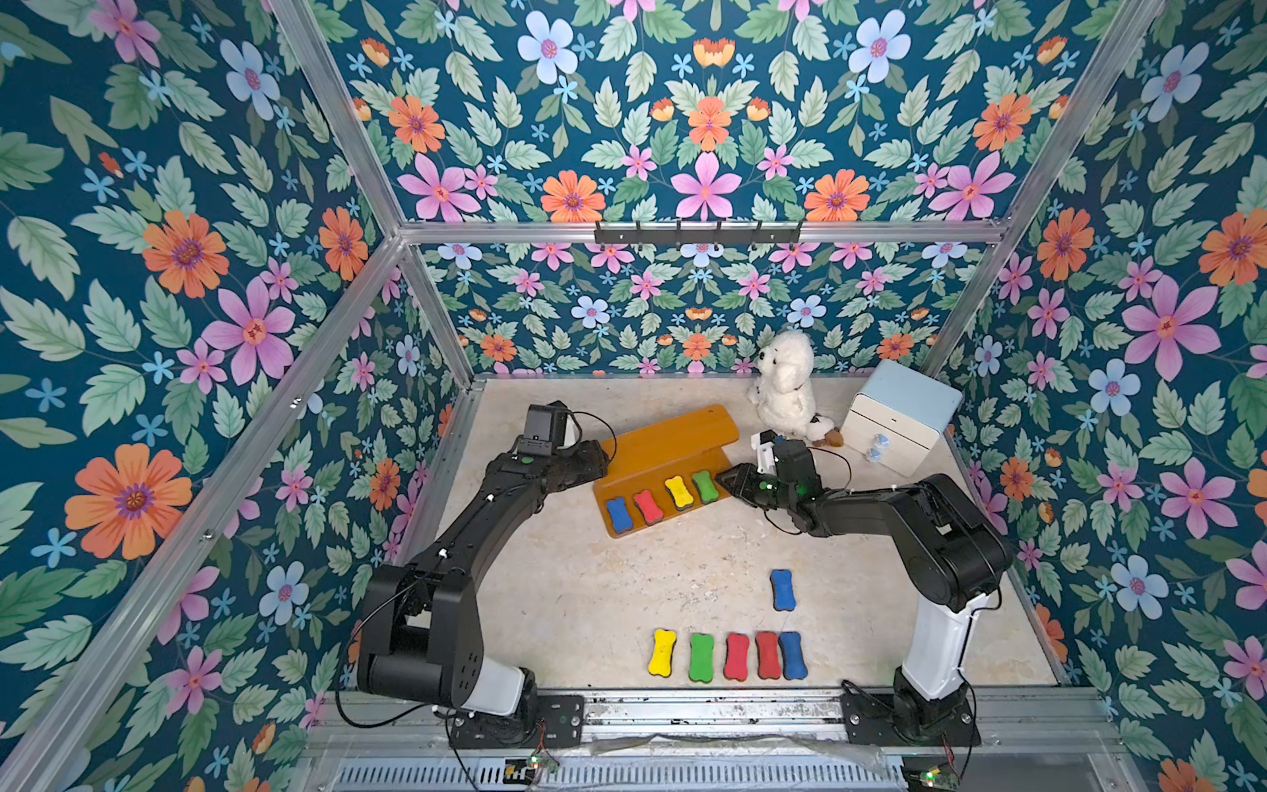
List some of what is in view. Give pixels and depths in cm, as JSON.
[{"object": "blue eraser upper shelf", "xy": [794, 665], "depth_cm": 78.8}, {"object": "large cream plush dog", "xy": [784, 389], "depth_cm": 99.0}]
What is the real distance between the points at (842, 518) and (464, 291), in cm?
90.7
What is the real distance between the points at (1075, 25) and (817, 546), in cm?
92.2
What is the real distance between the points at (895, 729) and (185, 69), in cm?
127.6
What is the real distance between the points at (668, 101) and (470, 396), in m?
0.808
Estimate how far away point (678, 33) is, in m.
0.717
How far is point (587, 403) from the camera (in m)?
1.190
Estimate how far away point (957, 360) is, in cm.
114.9
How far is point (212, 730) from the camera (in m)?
0.597
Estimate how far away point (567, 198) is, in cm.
91.6
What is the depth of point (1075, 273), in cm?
81.9
